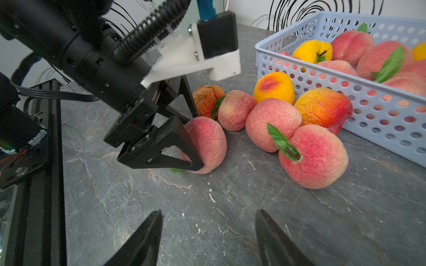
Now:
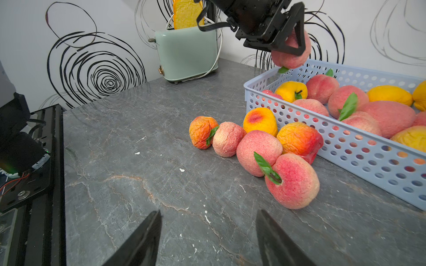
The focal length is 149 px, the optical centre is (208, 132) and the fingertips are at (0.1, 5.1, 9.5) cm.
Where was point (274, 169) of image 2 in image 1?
[292, 143]
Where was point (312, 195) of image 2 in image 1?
[337, 174]
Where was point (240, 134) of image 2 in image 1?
[249, 104]
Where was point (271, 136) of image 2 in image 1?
[289, 104]
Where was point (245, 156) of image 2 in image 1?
[256, 129]
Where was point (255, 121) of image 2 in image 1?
[268, 88]
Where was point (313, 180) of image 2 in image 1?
[341, 155]
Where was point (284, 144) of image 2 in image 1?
[303, 114]
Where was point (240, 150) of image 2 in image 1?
[250, 122]
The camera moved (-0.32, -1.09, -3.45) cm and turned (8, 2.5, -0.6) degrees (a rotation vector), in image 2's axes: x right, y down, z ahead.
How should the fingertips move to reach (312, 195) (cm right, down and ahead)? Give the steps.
Same point in image 1: (337, 174)
Lens distortion: small
Corrected for the turn = (337, 174) rotated by (-8, -2.5, 0.6) degrees = (332, 197)
Disparity in x = 332 − 312 = 20 px
Pixels from centre = 332 − 208 = 124 px
Depth = (focal length × move right − pixels from centre × move ahead) / disparity = (149 × (-0.32) − 124 × (-3.45)) / 20 = (-47.68 − (-427.8)) / 20 = 380.12 / 20 = 19.0 cm
Right of the camera ≈ 13.3 cm
Down from the camera ≈ 7.6 cm
Offset = (right, down, depth) − fingertips = (13.3, 7.6, 19.0) − (0.1, 5.1, 9.5) = (13.2, 2.5, 9.5) cm
Is that point where the fingertips would close? no
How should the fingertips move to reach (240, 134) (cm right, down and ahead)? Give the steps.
Same point in image 1: (249, 104)
Lens distortion: small
Corrected for the turn = (249, 104) rotated by (-8, -2.5, 0.6) degrees = (242, 126)
Disparity in y = 126 − 134 = -8 px, too small to triangulate
Depth ≈ 28.1 cm
Right of the camera = (x − centre x) × depth / focal length = (240 − 208) × 28.1 / 149 = 6.0 cm
Down from the camera = (y − centre y) × depth / focal length = (134 − 132) × 28.1 / 149 = 0.4 cm
Offset = (right, down, depth) − fingertips = (6.0, 0.4, 28.1) − (0.1, 5.1, 9.5) = (5.9, -4.7, 18.6) cm
Is that point where the fingertips would close? no
